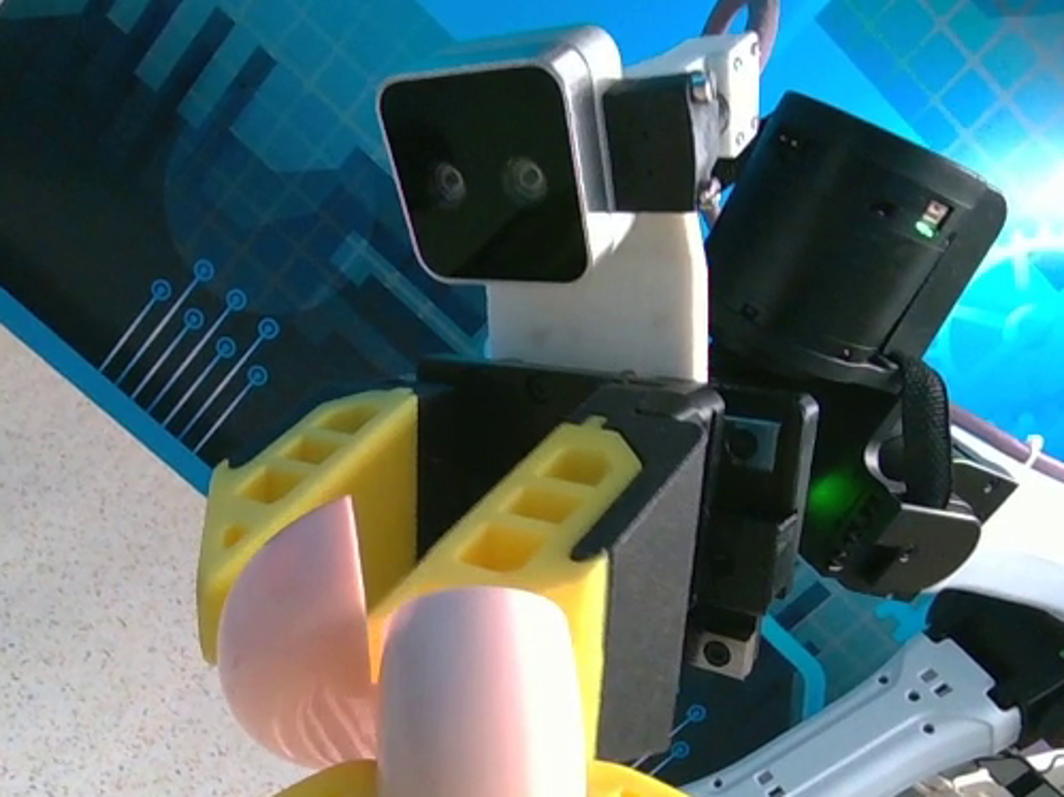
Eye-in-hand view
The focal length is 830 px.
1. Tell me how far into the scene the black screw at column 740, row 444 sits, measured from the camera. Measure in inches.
roughly 6.6 inches
